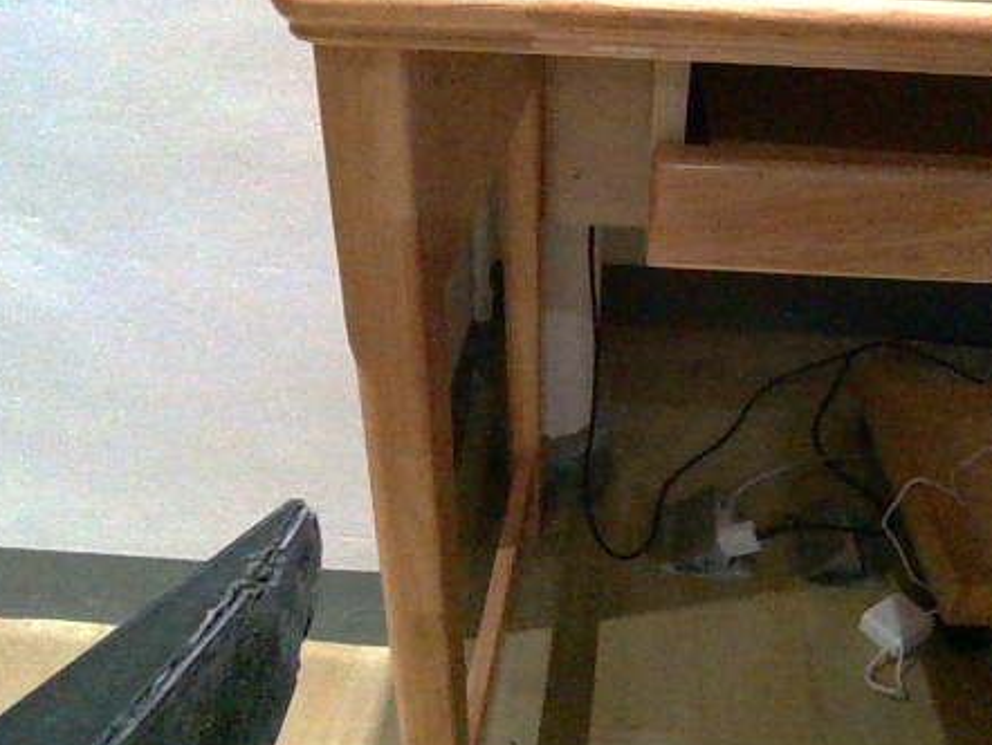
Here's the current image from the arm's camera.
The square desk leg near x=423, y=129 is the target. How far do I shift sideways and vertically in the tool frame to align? left by 7.9 cm, down by 3.6 cm
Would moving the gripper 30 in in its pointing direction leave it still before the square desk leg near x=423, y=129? no
